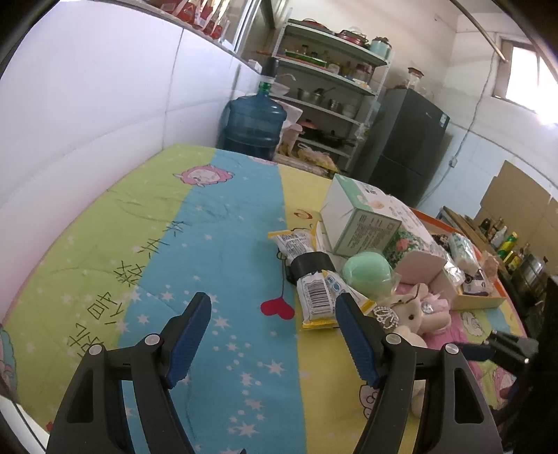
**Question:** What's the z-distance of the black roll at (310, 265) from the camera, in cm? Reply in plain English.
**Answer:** The estimated depth of the black roll at (310, 265) from the camera is 17.7 centimeters.

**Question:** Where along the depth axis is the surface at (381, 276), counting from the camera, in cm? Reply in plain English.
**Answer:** Looking through the camera, the surface at (381, 276) is about 17.2 centimeters away.

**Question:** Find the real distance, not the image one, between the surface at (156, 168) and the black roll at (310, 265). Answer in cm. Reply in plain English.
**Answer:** Taking depth into account, the surface at (156, 168) and the black roll at (310, 265) are 27.7 centimeters apart.

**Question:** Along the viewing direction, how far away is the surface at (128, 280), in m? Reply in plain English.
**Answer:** The surface at (128, 280) lies at roughly 0.143 meters from the camera.

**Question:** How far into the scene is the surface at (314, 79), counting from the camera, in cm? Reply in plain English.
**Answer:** The surface at (314, 79) is at a depth of 167.9 centimeters.

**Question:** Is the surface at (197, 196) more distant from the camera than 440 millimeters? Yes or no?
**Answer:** no

